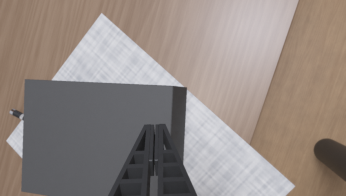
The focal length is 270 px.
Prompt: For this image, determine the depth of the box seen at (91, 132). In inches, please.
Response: 12.7 inches

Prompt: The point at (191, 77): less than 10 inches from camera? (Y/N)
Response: N

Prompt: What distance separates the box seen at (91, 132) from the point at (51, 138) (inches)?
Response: 2.2 inches

